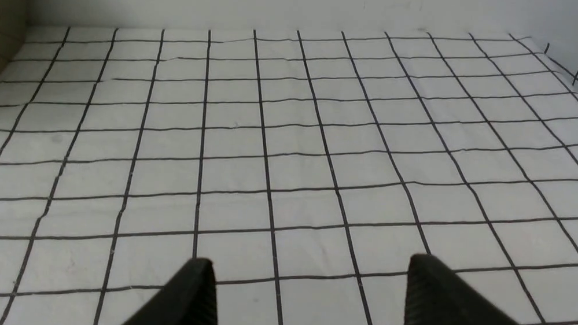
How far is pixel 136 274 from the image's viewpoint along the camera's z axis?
31.8 cm

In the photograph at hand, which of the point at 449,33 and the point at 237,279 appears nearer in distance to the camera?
the point at 237,279

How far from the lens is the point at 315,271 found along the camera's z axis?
335 millimetres

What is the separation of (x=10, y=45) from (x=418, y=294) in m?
0.505

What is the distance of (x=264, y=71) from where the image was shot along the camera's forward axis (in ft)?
1.719

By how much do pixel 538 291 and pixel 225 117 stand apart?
274mm

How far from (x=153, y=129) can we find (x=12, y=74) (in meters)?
0.160

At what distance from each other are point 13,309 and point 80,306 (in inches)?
1.38

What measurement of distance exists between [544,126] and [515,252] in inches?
7.08

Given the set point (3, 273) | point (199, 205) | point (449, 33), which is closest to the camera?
point (3, 273)

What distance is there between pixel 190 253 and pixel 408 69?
33.3 centimetres

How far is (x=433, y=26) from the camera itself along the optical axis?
0.631 m

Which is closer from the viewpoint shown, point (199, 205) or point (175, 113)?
point (199, 205)

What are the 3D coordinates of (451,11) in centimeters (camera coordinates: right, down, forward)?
(19.1, -17.8, 61.9)

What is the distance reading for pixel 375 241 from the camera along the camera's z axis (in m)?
0.361

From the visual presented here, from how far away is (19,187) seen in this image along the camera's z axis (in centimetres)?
36.6

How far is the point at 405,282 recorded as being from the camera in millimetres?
335

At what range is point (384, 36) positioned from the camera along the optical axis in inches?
24.19

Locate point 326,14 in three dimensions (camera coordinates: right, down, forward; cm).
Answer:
(4.2, -17.0, 60.0)

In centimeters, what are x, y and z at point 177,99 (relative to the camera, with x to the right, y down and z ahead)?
(-10.1, -5.7, 47.2)

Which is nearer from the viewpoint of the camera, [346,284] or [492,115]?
[346,284]

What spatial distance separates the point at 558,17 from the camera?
636mm

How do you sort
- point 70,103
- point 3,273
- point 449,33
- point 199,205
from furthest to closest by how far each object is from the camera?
point 449,33 → point 70,103 → point 199,205 → point 3,273
